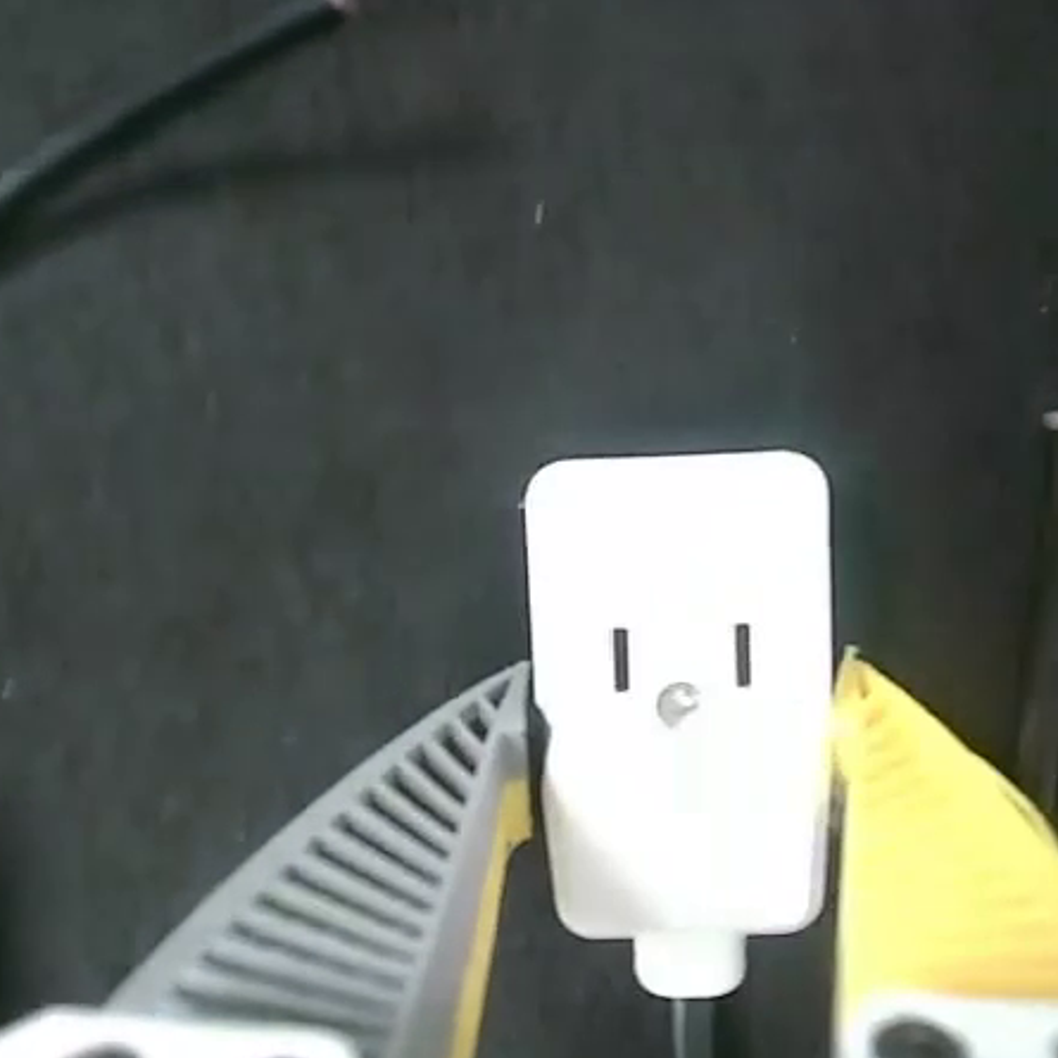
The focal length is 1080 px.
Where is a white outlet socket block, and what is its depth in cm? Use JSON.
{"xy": [678, 569], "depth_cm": 11.2}
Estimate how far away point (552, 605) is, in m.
0.114
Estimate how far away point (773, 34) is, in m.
0.118
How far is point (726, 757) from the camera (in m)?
0.114
